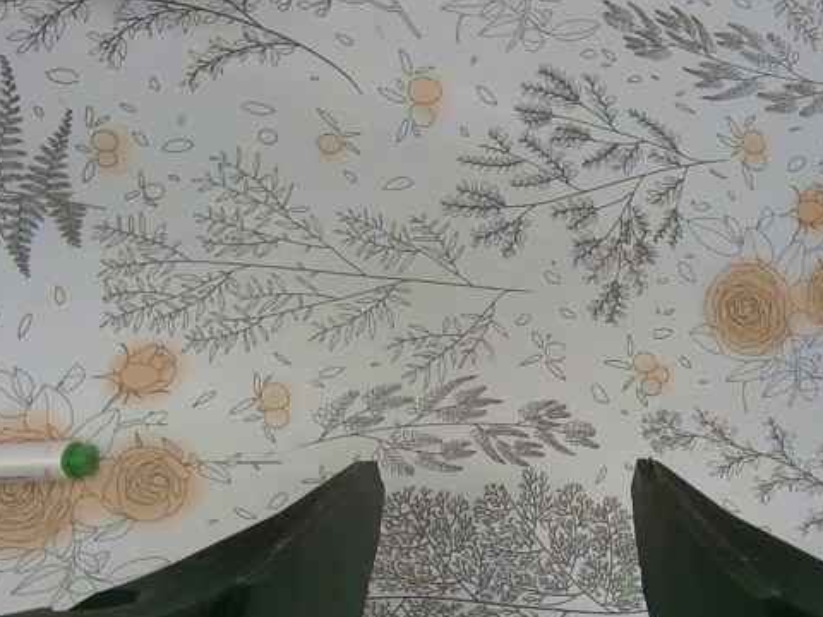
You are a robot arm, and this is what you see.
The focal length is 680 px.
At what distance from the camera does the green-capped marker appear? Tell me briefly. Maybe 22.4 cm.
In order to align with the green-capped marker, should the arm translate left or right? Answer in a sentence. It's left for the green-capped marker.
